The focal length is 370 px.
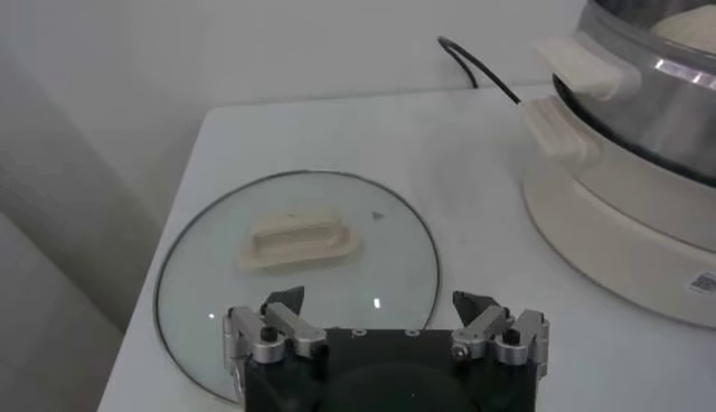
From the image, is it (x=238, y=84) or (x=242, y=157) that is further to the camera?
(x=238, y=84)

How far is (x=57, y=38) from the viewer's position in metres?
0.500

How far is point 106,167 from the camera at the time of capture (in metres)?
0.643

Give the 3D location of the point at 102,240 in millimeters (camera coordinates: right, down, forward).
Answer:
(-536, 67, 759)

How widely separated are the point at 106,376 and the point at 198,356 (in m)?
0.588

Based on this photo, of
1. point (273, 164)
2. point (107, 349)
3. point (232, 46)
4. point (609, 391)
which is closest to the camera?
point (609, 391)

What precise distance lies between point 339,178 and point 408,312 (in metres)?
0.193

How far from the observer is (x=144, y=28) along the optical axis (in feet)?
1.655

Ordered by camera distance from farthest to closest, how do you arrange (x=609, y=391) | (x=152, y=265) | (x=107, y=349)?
(x=107, y=349), (x=152, y=265), (x=609, y=391)

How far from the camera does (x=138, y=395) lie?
11.33 inches

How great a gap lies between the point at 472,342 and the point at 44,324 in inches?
28.05

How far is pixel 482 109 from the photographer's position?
0.587m

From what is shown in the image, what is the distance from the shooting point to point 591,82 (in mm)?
253

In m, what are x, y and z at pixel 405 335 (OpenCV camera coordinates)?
(0.019, 0.054, 0.155)

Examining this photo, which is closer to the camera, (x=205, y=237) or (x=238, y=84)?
(x=205, y=237)

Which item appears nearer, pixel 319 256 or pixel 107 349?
pixel 319 256

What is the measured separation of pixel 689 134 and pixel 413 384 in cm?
25.5

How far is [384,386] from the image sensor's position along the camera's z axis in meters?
0.125

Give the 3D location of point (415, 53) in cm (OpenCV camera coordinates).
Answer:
(8.8, -24.3, 57.8)

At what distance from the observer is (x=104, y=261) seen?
803 millimetres

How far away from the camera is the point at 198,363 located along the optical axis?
11.82 inches

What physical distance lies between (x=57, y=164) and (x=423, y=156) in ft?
2.035
